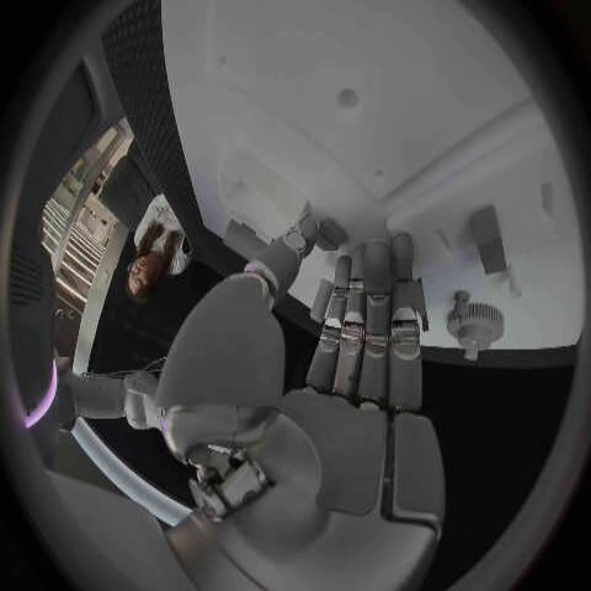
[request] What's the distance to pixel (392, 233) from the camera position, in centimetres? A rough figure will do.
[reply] 9 centimetres
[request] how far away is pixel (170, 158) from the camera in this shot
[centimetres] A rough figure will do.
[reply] 14 centimetres
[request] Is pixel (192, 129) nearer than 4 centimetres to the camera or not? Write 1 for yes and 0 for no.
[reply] 0
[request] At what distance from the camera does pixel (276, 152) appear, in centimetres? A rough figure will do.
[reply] 8 centimetres
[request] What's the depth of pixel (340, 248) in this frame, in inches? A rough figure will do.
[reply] 5 inches
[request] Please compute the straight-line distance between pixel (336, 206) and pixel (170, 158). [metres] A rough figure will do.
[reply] 0.20 metres
